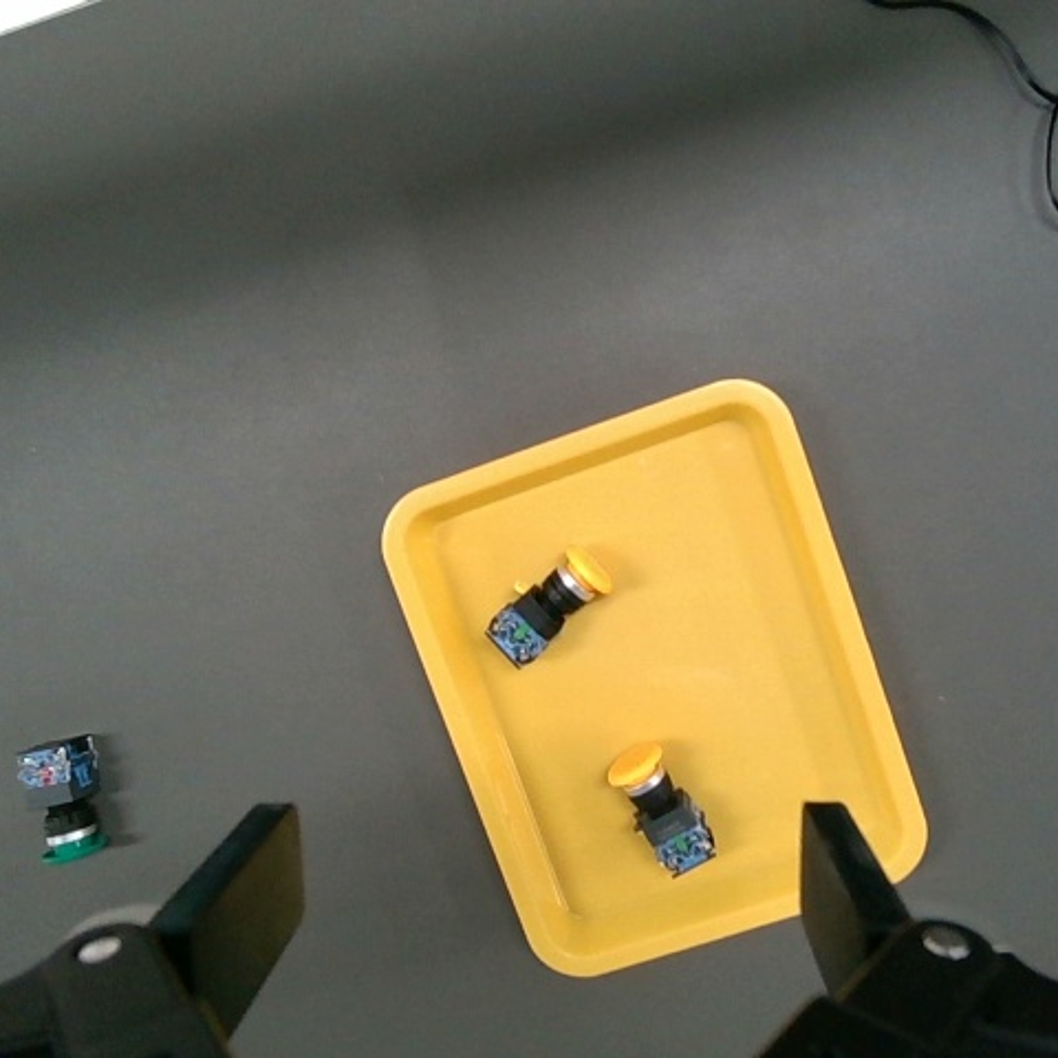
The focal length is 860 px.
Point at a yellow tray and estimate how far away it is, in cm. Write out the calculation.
Location: (724, 651)
Edge pixels: (570, 435), (742, 931)
Size in pixels = √((742 - 570)² + (931 - 435)²) = 525 px
Actual size ≈ 33.3 cm
Depth = focal length · actual size / size in pixels = 860 · 33.3 / 525 = 54.5 cm
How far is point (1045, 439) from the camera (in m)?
0.533
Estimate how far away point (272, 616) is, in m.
0.574
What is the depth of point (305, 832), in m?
0.587
